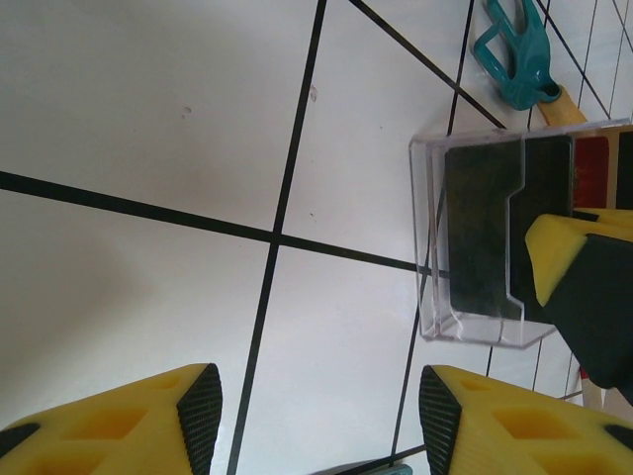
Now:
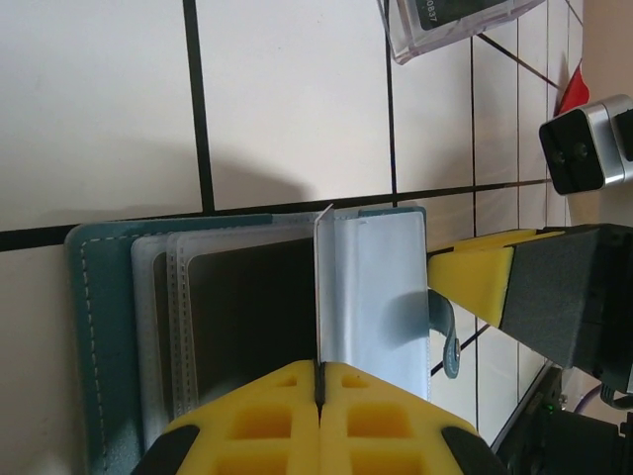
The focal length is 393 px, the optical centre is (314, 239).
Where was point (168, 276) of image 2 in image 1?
out of view
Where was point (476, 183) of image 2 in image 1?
hidden
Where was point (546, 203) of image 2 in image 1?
hidden
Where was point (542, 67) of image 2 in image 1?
hidden
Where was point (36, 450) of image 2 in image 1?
out of view
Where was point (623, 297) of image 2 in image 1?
out of view
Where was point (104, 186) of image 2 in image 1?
out of view
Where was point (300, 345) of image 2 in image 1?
out of view
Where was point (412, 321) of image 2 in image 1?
out of view
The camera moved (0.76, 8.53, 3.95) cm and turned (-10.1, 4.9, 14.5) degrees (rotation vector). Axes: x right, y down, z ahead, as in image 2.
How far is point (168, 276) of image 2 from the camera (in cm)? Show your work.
In image 1: out of view, so can't triangulate
Depth by eye: about 9.2 cm
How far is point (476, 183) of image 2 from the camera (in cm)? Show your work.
In image 1: hidden, so can't triangulate
Depth by eye: about 25.9 cm
